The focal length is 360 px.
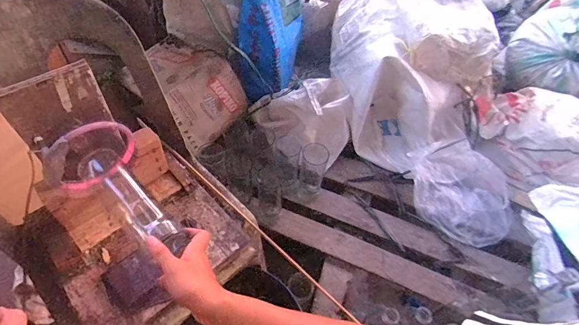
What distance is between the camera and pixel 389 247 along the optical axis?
41.30 inches

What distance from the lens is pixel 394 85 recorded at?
115.8 cm

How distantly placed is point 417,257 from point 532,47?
96.3 cm

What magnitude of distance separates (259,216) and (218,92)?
400mm

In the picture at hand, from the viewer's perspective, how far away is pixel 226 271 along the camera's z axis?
671 millimetres

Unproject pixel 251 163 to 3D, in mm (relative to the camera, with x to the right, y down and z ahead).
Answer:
(-111, 2, 1027)

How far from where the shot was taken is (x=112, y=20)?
61.0 cm

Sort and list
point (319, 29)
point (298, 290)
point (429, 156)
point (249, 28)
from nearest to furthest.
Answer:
point (298, 290)
point (249, 28)
point (429, 156)
point (319, 29)

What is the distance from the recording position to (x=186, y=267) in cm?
48.3

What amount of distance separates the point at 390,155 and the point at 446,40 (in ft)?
1.269

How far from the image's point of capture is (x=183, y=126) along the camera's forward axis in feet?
3.449

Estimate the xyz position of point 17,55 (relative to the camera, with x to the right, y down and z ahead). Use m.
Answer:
(-0.454, -0.179, 0.568)

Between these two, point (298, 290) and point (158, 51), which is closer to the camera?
point (298, 290)

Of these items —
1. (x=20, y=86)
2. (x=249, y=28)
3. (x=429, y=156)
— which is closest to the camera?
(x=20, y=86)

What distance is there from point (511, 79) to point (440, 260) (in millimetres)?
801

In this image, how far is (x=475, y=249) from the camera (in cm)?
103.5

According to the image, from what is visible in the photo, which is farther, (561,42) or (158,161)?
(561,42)

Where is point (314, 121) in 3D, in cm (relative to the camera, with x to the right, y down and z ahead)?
(7.7, -13.1, 111.9)

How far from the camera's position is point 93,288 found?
60.8 centimetres

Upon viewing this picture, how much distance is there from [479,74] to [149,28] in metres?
1.174

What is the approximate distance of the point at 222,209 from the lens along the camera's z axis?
0.727m

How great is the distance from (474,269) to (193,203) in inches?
31.00

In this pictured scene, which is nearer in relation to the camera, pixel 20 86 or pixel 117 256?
pixel 20 86
